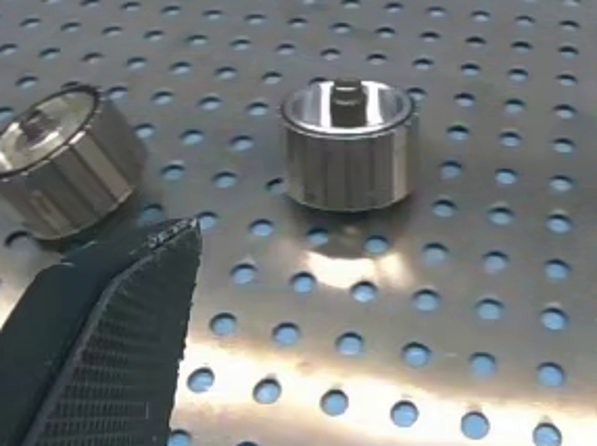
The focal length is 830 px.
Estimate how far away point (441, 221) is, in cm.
22.9
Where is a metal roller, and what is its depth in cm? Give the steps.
Pixel: (67, 161)
Edge pixels: (13, 207), (122, 116)
Size in pixels = √((122 - 13)² + (207 - 116)²) = 142 px
True size ≈ 3.5 cm
Distance = focal length · true size / size in pixels = 830 · 3.5 / 142 = 20.5 cm
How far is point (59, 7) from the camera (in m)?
0.30
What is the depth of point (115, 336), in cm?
7.5
